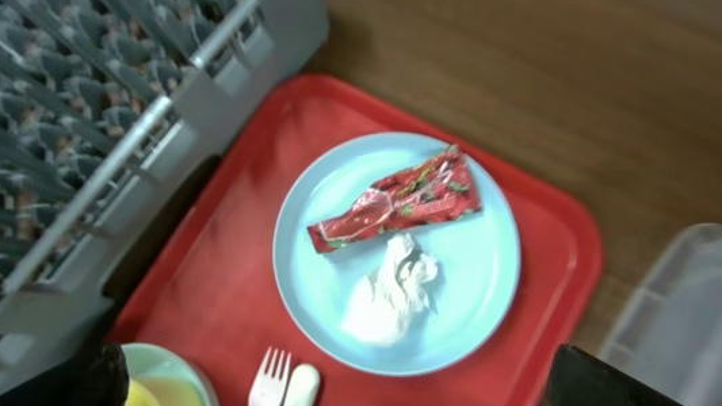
Could you check which is nearer to the camera, the spot at <413, 274> or the spot at <203, 62>? the spot at <203, 62>
distance from camera to the spot at <619, 125> (mm)? Don't use digits. three hundred seventy-two millimetres
Measure how far the spot at <545, 179> and the spot at <2, 38> are from each other. In mm, please. Don't use digits. five hundred four millimetres
Let me know the depth of the spot at <381, 219>. In mm, please. Don't use digits. three hundred forty-one millimetres
